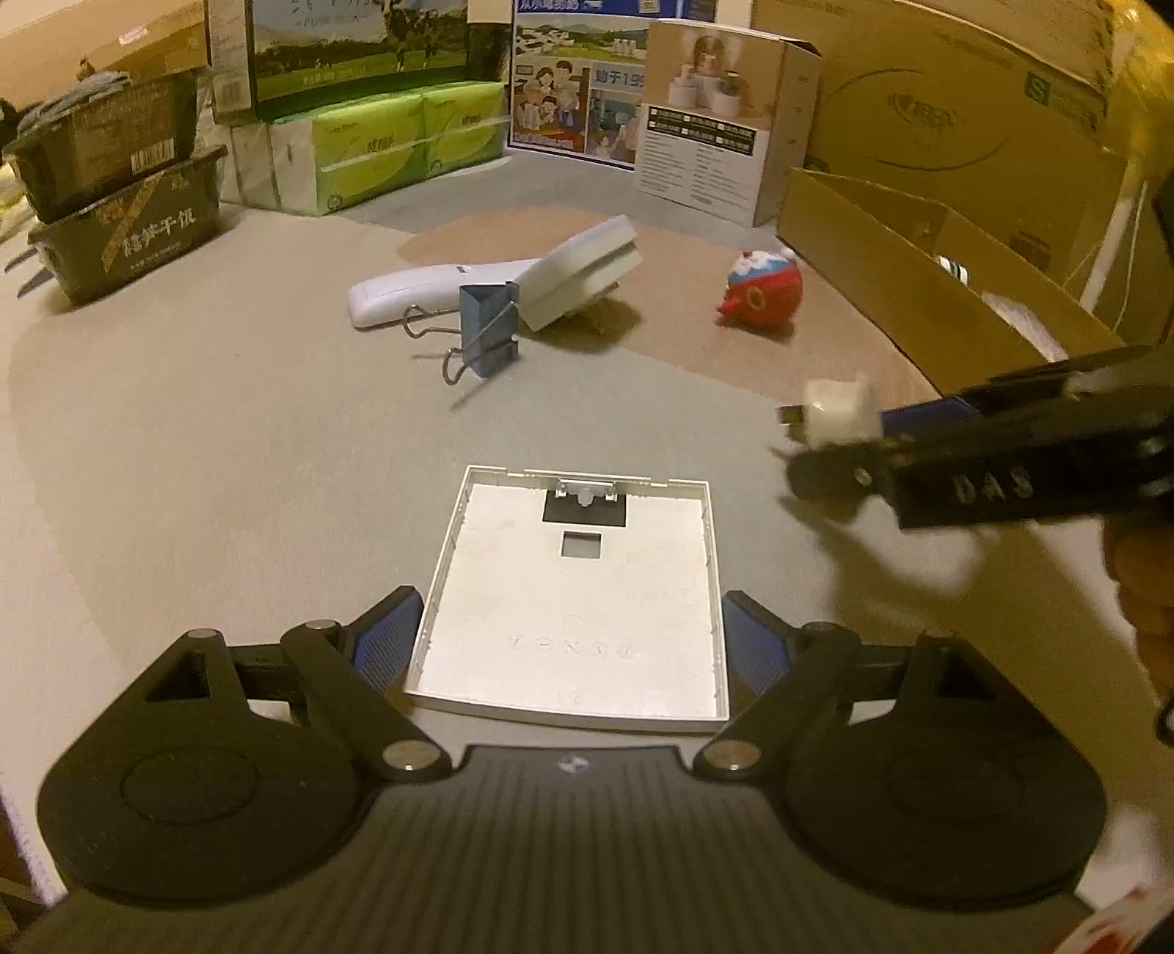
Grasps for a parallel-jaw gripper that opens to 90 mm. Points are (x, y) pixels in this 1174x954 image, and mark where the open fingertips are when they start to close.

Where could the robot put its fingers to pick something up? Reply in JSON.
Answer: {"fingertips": [[427, 321], [544, 366]]}

